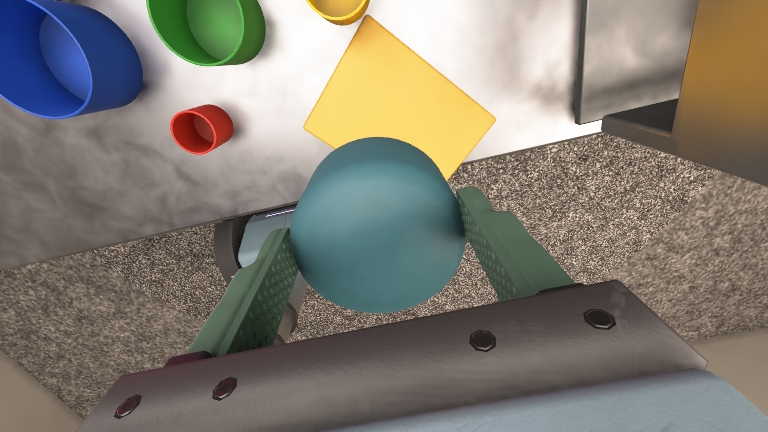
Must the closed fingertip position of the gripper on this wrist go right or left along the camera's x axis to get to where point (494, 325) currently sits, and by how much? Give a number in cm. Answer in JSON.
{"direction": "right", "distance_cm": 2.5}

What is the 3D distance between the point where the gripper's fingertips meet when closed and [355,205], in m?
0.027

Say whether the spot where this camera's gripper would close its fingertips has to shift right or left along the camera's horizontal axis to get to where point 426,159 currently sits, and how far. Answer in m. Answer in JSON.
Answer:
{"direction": "right", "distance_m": 0.026}

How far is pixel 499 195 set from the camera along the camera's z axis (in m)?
1.430

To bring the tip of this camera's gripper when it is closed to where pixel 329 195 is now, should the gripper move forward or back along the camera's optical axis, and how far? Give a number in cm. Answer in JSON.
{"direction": "back", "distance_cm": 2.4}

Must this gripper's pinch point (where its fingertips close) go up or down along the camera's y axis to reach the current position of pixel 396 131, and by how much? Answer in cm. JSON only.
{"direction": "up", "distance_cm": 13.4}

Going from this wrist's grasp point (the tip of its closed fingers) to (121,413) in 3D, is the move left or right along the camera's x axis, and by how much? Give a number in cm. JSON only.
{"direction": "left", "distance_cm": 4.7}

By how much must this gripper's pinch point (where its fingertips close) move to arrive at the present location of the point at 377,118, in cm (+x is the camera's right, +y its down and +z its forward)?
(-0.6, -15.1, 30.9)

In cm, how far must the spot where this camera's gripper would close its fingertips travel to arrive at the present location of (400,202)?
2.9

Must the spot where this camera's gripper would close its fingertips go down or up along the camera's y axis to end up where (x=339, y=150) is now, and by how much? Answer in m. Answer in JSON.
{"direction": "up", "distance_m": 0.039}

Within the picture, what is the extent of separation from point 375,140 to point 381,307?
85 mm

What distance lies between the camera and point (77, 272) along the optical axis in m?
1.552

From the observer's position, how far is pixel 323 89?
1.502ft

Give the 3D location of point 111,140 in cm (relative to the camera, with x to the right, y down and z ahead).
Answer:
(-42.7, -11.8, 48.2)

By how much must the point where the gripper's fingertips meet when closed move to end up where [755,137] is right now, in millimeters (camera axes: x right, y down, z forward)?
(305, -68, 97)

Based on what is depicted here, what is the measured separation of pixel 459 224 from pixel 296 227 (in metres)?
0.073

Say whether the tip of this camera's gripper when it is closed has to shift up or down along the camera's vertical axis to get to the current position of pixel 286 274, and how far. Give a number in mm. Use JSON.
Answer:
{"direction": "down", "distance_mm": 21}

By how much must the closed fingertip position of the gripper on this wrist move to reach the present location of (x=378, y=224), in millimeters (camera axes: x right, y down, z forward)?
(2, -1, -23)

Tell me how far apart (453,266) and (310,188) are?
0.248 ft

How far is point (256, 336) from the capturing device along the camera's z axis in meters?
0.102
